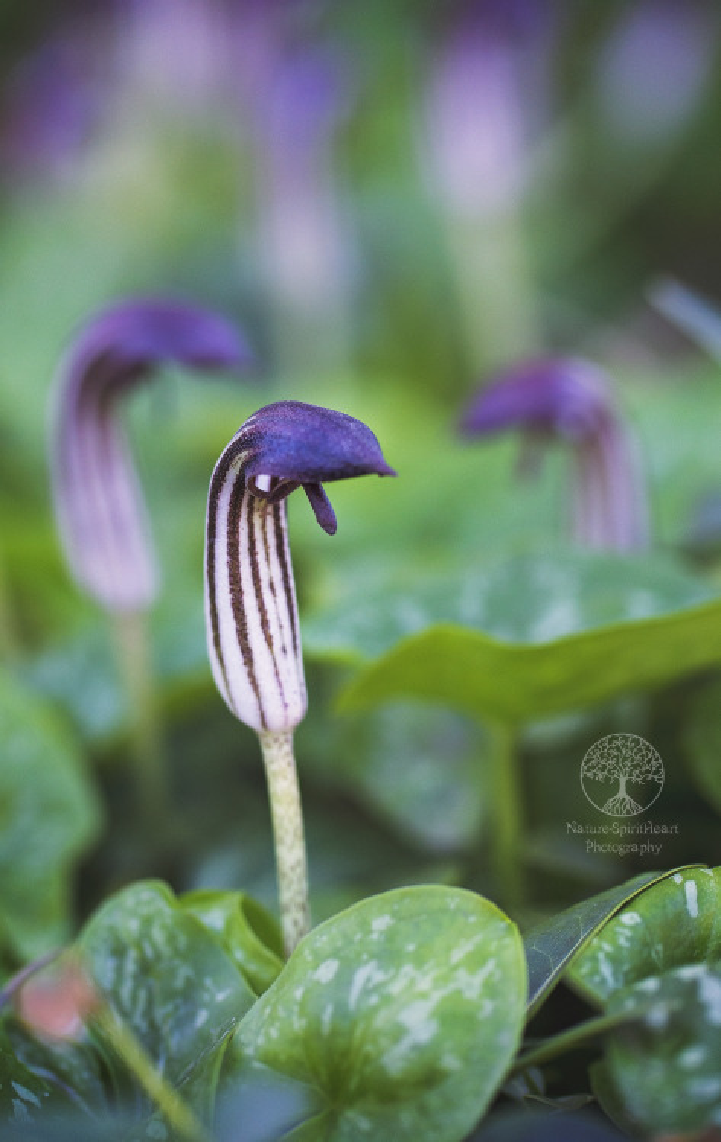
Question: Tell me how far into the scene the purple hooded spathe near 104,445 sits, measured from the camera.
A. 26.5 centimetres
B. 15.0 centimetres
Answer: A.

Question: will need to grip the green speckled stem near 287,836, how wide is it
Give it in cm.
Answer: 0.4 centimetres.

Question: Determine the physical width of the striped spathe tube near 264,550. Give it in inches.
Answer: 0.6 inches.

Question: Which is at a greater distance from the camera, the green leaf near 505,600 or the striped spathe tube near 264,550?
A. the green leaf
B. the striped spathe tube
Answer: A.

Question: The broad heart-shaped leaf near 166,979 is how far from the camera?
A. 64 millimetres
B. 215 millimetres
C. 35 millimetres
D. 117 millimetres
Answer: B.

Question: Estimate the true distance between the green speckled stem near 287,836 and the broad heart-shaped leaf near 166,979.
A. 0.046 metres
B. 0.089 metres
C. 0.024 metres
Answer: C.

